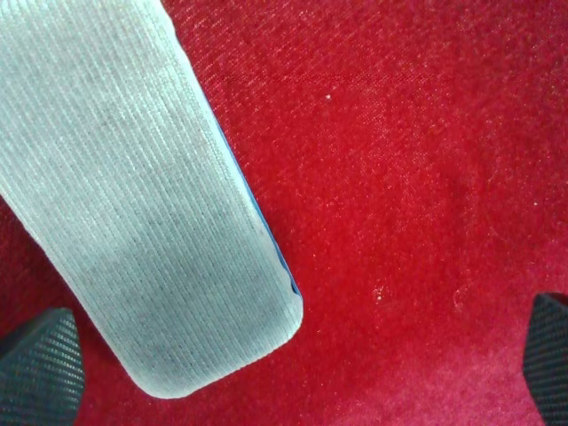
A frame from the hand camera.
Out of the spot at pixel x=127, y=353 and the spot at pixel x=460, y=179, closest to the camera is the spot at pixel x=127, y=353.
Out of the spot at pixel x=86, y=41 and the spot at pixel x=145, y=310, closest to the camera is the spot at pixel x=86, y=41.
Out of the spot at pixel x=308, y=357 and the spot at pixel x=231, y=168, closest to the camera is the spot at pixel x=231, y=168.
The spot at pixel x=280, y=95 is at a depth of 16.3 cm.
